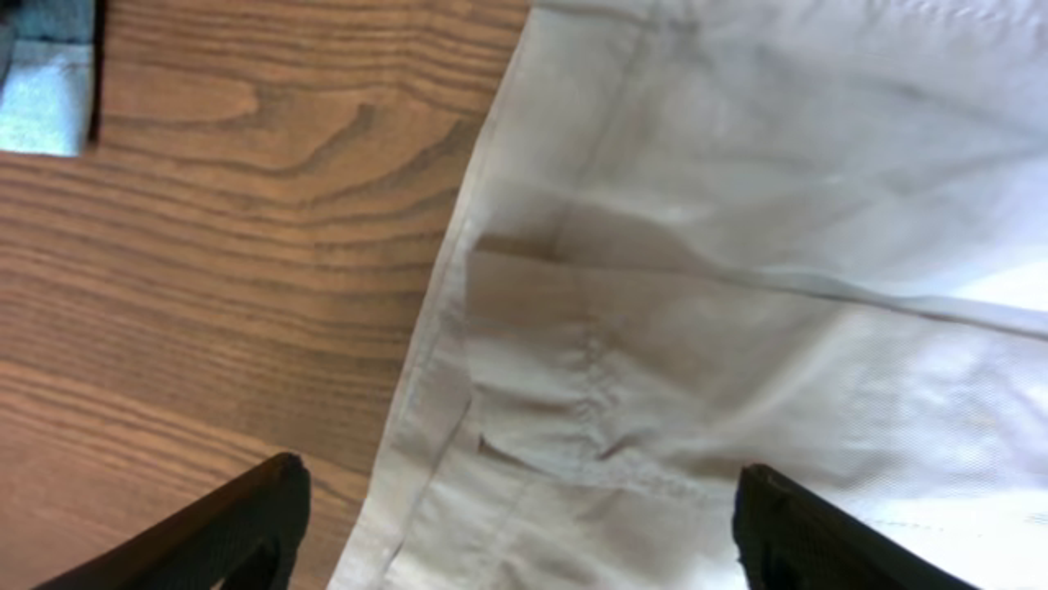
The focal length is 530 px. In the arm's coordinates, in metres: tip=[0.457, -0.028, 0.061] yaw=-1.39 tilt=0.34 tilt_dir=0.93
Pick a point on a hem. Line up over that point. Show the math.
Hem: at (534, 344)
Spot straight below the gripper: (575, 366)
Gap right in the picture ≈ -0.012 m
Gap up in the picture ≈ 0.005 m
Picture right, in the arm's axes = (cos(yaw), sin(yaw)) = (cos(-1.39), sin(-1.39)) = (0.180, -0.984)
Picture up, in the arm's axes = (-sin(yaw), cos(yaw)) = (0.984, 0.180)
Move = gap right · picture right + gap up · picture up = -0.012 · (0.180, -0.984) + 0.005 · (0.984, 0.180) = (0.003, 0.013) m
Target = tip + move = (0.457, -0.028) + (0.003, 0.013) = (0.460, -0.015) m
Length of the move = √(0.003² + 0.013²) = 0.013 m
Lined up to begin with (within 0.02 m)? 0.013 < 0.02, so yes
